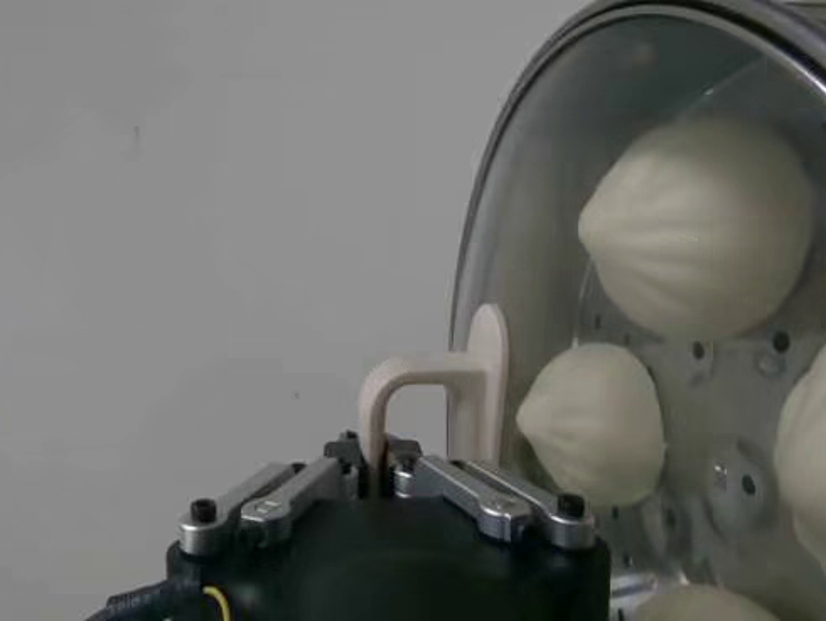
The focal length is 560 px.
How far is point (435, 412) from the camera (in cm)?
51.4
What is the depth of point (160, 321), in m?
0.49
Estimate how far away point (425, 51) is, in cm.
46.5
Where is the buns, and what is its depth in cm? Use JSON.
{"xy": [698, 223], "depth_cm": 18.0}
